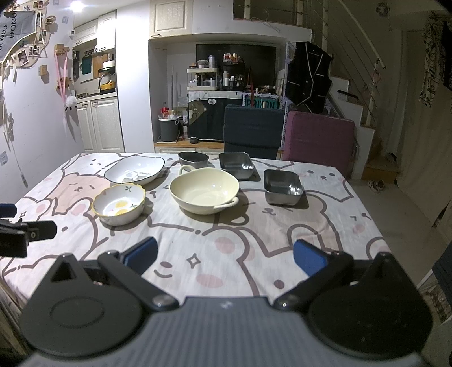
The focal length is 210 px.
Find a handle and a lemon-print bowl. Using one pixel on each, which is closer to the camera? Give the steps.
Handle: pixel (234, 201), depth ~ 43.4 cm
Lemon-print bowl: pixel (120, 204), depth ~ 49.6 cm
Compare the depths: 43.4 < 49.6
Closer to the camera: handle
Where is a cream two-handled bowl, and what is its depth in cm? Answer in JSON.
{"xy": [208, 190], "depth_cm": 56.6}
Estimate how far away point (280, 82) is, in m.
1.94
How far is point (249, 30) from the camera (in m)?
1.54
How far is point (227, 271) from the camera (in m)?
0.35
